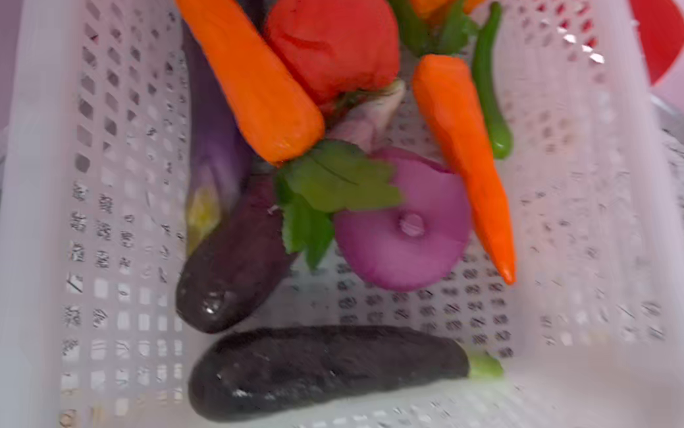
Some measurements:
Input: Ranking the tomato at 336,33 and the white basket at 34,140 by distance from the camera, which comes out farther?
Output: The tomato
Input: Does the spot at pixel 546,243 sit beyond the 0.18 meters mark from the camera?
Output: Yes
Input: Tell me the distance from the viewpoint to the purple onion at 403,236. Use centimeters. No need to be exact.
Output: Approximately 22 centimeters
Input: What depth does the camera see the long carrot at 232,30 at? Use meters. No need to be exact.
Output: Approximately 0.22 meters
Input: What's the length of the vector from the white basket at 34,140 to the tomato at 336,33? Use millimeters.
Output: Approximately 129 millimeters
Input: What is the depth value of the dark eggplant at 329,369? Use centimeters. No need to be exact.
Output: Approximately 21 centimeters
